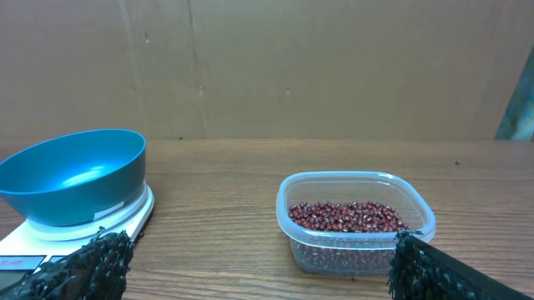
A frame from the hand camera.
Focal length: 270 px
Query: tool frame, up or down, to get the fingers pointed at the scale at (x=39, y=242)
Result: Down.
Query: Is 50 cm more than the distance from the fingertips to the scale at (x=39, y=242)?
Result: Yes.
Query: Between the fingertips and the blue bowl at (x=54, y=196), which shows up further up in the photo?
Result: The blue bowl at (x=54, y=196).
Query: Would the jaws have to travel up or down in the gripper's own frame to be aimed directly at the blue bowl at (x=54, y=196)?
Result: Down.
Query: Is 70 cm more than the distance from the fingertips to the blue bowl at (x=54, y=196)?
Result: Yes.
